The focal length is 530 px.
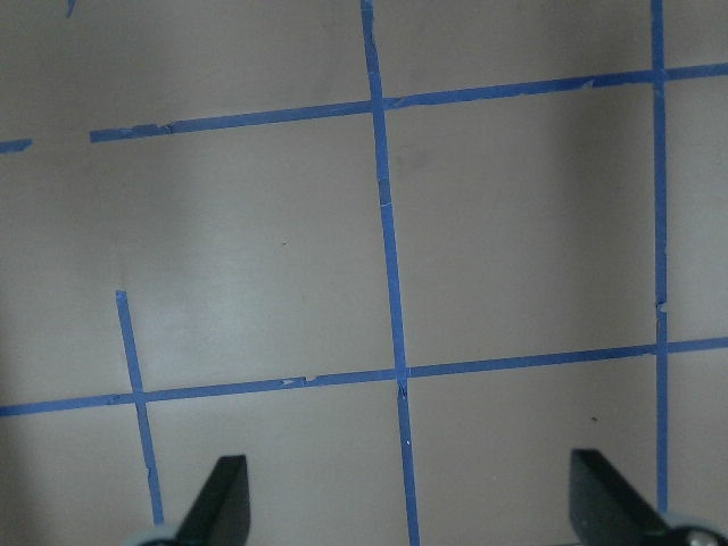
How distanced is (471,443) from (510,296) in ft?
0.475

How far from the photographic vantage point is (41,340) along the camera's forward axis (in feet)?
1.603

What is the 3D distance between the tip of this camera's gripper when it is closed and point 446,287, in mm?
324

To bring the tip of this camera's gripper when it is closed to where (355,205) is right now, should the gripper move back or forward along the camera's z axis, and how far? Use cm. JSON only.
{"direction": "forward", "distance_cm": 30.4}

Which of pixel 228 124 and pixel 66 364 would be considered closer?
pixel 228 124

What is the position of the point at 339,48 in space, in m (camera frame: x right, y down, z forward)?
(-0.022, -0.188, 0.443)

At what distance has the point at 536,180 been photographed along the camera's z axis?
0.459 m

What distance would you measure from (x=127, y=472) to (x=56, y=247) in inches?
8.82

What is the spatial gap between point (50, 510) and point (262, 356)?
26.7 centimetres

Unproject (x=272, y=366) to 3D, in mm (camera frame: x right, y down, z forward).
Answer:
(-87, 87, 490)

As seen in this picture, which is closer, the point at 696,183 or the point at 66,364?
the point at 696,183

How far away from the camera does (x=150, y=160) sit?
1.510 ft

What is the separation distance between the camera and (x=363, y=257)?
0.472m

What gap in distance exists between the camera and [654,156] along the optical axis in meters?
0.454

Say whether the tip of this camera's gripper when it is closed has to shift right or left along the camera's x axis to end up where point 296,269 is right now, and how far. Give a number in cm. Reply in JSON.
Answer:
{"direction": "left", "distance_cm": 7.5}

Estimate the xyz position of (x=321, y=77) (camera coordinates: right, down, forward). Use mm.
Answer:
(-38, -165, 447)

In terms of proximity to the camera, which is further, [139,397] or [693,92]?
[139,397]

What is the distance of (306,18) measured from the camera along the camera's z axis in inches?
17.29

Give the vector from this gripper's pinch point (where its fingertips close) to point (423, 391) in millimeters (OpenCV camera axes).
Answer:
(42, 53, 332)

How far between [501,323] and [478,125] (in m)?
0.176

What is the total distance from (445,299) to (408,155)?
13.2 cm

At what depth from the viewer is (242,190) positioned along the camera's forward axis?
18.25 inches

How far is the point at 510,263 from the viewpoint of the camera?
471 mm

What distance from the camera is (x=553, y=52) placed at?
0.441 metres

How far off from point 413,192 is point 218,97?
7.28 inches
